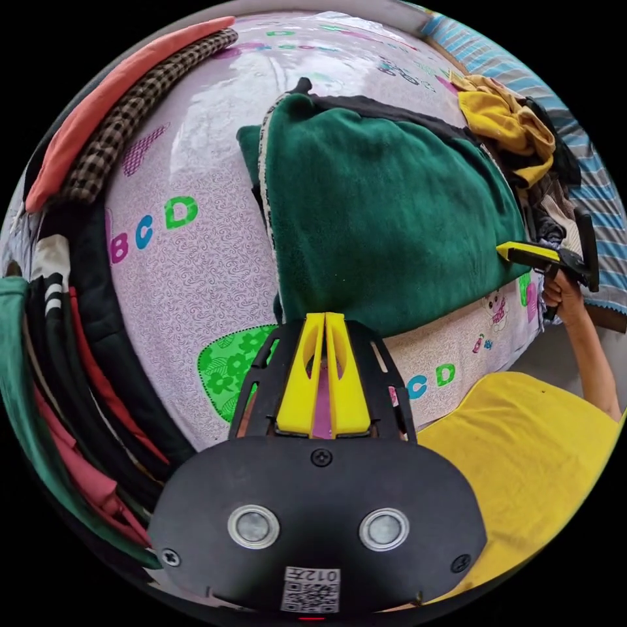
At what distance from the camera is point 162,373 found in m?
0.19

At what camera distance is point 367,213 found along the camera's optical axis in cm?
16.8

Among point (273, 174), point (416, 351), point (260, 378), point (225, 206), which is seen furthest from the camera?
point (416, 351)

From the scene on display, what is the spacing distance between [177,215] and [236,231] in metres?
0.08

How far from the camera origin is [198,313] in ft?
0.61

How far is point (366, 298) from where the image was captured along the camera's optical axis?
19.1 centimetres

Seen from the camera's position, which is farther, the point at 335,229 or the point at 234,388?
the point at 234,388

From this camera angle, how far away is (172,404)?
0.668 feet

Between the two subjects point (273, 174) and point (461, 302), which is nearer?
point (273, 174)

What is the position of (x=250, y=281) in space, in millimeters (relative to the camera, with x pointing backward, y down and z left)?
(-202, -43, 75)

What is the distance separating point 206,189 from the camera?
0.547 feet

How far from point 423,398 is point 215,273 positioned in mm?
366

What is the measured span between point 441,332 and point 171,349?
1.257 ft

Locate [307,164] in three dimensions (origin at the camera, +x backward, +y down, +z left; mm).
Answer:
(-141, -149, 8)

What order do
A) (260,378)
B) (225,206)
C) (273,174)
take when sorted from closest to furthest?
1. (260,378)
2. (273,174)
3. (225,206)

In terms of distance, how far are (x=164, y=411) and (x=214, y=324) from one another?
0.18 m

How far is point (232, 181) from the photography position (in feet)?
0.57

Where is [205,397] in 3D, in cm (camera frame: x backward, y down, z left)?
(-19.4, 9.8, 13.8)

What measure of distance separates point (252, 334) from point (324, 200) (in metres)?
0.17

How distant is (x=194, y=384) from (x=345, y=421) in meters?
0.21

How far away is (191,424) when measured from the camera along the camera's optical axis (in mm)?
203

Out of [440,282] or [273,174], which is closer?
[273,174]

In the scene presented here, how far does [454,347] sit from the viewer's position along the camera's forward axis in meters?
0.26
